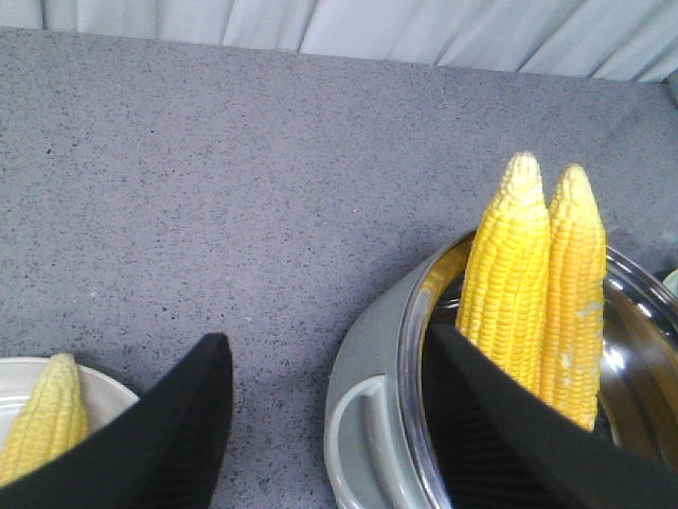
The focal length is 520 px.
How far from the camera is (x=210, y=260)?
16.47 inches

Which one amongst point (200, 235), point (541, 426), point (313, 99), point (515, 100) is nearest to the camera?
point (541, 426)

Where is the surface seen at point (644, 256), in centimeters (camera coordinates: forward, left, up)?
(59.7, -35.8, -2.5)

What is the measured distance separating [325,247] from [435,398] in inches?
13.85

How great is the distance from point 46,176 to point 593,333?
15.86 inches

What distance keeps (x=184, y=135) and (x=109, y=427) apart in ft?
1.381

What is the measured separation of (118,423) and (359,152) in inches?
18.53

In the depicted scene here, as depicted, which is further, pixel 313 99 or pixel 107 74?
pixel 313 99

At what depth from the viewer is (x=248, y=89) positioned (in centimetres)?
52.6

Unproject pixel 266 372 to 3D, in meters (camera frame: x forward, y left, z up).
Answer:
(0.387, 0.044, -0.102)

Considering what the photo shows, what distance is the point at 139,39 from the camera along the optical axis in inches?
20.10

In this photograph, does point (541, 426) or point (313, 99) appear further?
point (313, 99)

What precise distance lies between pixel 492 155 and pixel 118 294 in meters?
0.425

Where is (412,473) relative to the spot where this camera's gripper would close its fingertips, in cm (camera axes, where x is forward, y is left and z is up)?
(13.2, -4.1, -8.4)

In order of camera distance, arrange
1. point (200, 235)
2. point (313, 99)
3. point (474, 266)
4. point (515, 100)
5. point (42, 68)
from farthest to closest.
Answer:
point (515, 100), point (313, 99), point (42, 68), point (200, 235), point (474, 266)

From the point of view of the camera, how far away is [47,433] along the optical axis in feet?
0.920

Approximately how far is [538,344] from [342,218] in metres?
0.213

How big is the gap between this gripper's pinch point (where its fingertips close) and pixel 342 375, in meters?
0.211

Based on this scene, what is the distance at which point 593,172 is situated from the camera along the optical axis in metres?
0.646

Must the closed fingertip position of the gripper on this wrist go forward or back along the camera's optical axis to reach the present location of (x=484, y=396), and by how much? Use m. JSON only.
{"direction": "back", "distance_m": 0.033}

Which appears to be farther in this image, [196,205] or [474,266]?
[196,205]

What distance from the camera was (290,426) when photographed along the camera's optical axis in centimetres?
37.4

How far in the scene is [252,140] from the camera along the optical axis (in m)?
0.495

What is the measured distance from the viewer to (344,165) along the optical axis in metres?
0.517

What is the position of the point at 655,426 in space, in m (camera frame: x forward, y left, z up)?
(0.370, -0.230, -0.135)

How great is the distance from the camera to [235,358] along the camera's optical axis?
15.12 inches

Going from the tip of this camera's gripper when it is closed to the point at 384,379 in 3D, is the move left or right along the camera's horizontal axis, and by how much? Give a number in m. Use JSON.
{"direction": "right", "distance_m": 0.029}
